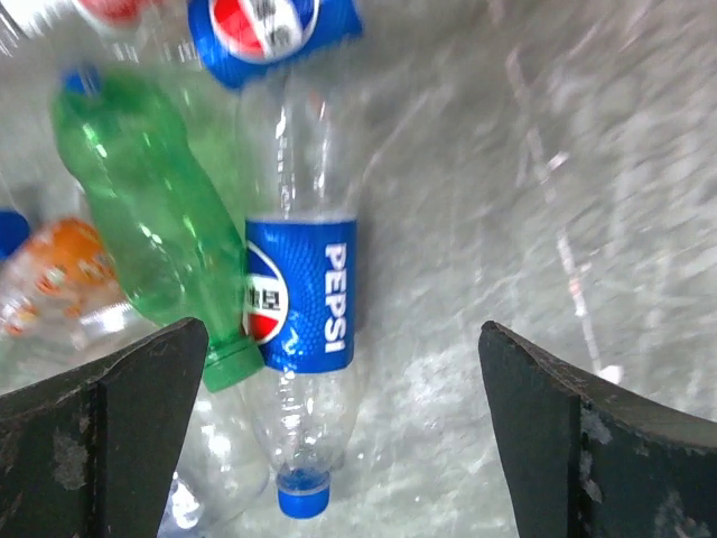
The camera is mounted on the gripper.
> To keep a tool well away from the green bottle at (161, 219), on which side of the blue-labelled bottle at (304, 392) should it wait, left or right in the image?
Right
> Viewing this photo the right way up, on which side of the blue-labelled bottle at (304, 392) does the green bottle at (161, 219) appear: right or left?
Left
